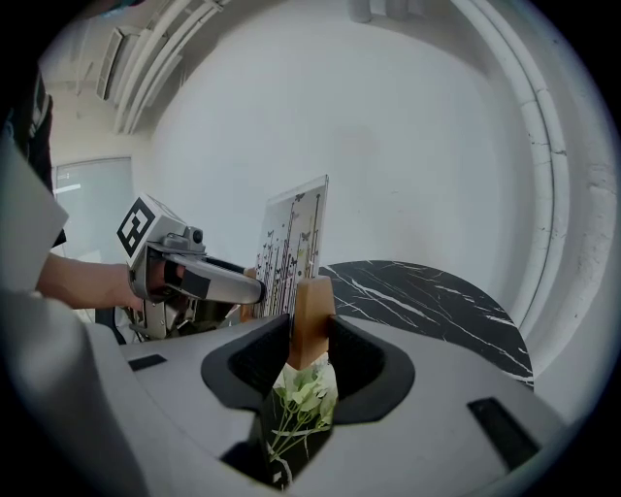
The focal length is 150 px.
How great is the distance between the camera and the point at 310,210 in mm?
119

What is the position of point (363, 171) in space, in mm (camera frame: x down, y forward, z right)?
(-304, 537, 214)

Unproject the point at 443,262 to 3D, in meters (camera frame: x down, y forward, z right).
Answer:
(0.069, 0.498, 0.570)

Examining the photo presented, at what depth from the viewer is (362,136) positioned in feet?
1.60

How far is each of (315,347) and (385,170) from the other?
623 mm

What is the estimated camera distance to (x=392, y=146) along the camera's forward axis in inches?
18.07

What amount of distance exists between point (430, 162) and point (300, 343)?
68.8 centimetres

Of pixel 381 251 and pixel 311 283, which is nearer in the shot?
pixel 311 283

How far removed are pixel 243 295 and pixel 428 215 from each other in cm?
66.0

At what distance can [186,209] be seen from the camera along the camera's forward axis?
3.541 feet

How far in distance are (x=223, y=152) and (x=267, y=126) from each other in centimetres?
35.4

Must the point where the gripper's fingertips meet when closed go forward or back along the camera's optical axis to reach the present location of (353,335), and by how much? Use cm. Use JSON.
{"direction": "back", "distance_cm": 2.7}

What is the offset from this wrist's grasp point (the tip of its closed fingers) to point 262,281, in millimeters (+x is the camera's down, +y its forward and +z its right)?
(-20, 24, -38)

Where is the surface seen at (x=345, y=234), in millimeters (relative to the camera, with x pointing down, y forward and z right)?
(-54, 648, 159)

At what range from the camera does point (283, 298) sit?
0.11 m

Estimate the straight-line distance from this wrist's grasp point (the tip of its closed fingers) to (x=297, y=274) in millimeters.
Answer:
32

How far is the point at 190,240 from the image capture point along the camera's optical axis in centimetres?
16.0

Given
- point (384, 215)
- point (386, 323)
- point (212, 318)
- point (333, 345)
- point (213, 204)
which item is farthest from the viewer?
point (213, 204)

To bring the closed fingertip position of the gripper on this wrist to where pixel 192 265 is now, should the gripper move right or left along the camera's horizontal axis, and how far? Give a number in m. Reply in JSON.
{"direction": "left", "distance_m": 0.099}

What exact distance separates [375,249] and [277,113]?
0.81m

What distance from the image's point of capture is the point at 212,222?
37.99 inches

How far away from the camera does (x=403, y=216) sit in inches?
20.78

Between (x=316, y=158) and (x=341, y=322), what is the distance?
0.66 m

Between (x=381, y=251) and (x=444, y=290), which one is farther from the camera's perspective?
(x=381, y=251)

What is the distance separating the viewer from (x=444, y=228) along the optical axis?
46.6 cm

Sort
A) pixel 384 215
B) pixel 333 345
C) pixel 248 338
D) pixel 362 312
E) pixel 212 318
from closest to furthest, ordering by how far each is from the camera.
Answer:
pixel 248 338 < pixel 333 345 < pixel 212 318 < pixel 362 312 < pixel 384 215

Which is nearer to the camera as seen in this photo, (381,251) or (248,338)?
(248,338)
